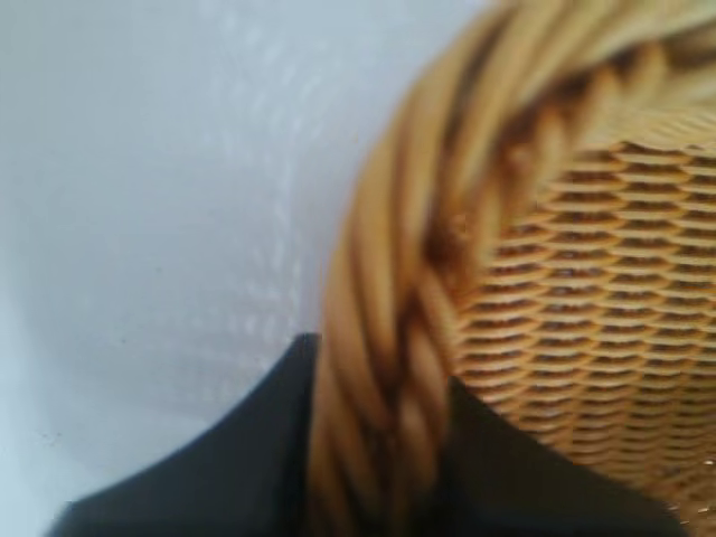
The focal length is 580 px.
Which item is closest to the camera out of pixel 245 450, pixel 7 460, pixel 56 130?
pixel 245 450

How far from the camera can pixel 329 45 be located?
0.462 feet

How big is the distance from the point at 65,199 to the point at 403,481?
0.332 ft

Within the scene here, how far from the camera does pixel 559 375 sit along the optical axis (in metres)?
0.171

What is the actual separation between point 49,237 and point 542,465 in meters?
0.122

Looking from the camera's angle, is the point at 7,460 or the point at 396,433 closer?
the point at 396,433

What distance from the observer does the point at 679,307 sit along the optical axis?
6.74 inches

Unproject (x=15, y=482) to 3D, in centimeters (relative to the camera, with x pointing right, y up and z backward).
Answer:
(-9.3, -6.1, -15.5)

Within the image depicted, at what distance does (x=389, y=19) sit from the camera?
5.62 inches

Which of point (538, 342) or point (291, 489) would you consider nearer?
point (291, 489)

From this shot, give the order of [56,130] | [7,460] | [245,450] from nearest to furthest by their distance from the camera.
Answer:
[245,450], [56,130], [7,460]

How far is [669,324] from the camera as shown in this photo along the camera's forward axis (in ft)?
0.565

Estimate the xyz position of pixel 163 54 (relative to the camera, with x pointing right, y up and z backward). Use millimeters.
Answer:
(-46, 45, -132)

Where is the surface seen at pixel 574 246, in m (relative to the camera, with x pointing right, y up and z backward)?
(0.058, 0.002, -0.161)

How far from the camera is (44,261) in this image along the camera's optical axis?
0.139 metres

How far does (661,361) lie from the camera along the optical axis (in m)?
0.176

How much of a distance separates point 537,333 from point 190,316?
0.316ft

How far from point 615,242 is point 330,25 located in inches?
3.81

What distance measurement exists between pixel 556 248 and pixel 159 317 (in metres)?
0.108

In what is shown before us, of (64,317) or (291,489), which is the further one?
(64,317)

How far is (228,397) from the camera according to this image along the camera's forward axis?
164 millimetres

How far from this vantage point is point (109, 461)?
6.33 inches

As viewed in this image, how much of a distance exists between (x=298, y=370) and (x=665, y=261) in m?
0.119
